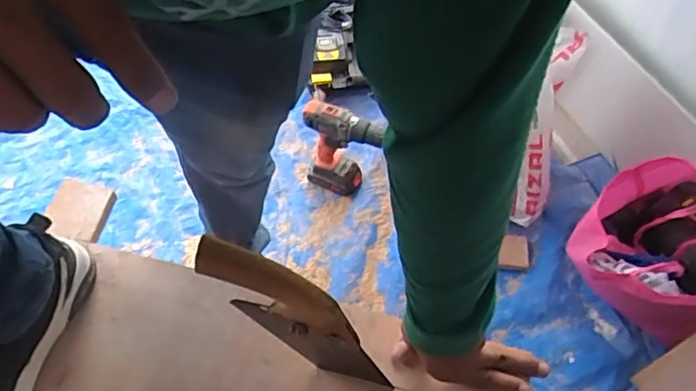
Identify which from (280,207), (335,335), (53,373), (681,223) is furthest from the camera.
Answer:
(280,207)

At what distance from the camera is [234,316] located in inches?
26.15

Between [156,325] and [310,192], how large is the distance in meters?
0.746

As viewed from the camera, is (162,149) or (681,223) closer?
(681,223)

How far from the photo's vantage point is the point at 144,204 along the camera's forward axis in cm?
135.2

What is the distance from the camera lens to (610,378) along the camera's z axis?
1.191 m

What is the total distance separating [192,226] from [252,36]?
858mm

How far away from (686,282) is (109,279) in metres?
0.991

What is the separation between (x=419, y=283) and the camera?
1.558 feet

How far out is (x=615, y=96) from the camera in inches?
54.68

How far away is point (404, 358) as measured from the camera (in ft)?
2.138

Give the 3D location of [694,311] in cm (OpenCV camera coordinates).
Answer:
(59.6, 20.0, 106.8)

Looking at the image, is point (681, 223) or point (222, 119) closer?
point (222, 119)

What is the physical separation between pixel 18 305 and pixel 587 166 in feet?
4.152

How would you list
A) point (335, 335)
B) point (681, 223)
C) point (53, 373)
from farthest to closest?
1. point (681, 223)
2. point (53, 373)
3. point (335, 335)

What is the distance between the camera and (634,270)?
111.5cm

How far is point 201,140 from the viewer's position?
2.267 feet

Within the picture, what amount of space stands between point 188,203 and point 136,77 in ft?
3.648

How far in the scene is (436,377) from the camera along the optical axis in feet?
2.005

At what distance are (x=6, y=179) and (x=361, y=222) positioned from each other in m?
0.870

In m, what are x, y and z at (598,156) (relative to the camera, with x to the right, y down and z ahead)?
(0.580, -0.091, 1.423)

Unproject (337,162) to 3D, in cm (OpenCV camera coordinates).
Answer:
(-2.9, -7.4, 133.9)
